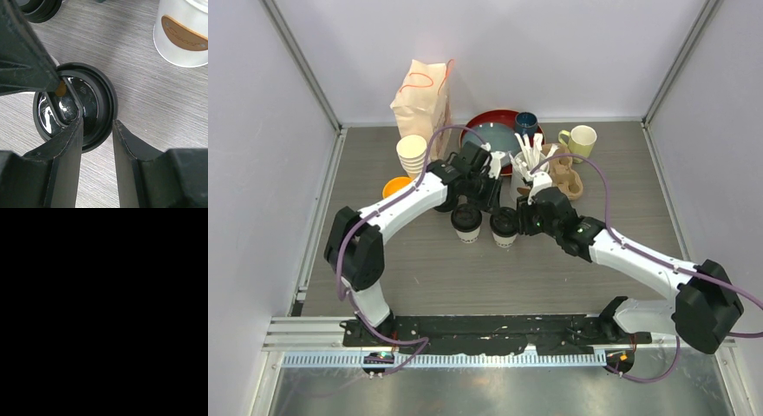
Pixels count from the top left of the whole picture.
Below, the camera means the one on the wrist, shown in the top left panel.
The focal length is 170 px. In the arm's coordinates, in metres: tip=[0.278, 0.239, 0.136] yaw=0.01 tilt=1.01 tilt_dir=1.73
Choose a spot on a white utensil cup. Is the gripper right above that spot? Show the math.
White utensil cup: pixel (190, 35)
Spot straight below the gripper: (96, 124)
Gap right in the picture ≈ 0.086 m
Gap up in the picture ≈ 0.084 m
Picture right, in the arm's axes = (cos(yaw), sin(yaw)) = (cos(0.01), sin(0.01)) = (1.000, 0.010)
Picture up, in the arm's axes = (-sin(yaw), cos(yaw)) = (-0.010, 1.000)
Move = gap right · picture right + gap up · picture up = 0.086 · (1.000, 0.010) + 0.084 · (-0.010, 1.000) = (0.085, 0.085) m
Target = tip + move = (0.278, 0.239) + (0.085, 0.085) = (0.363, 0.324) m
Distance to move = √(0.085² + 0.085²) = 0.120 m
Lined up (within 0.02 m)? 0.120 ≥ 0.02, so no
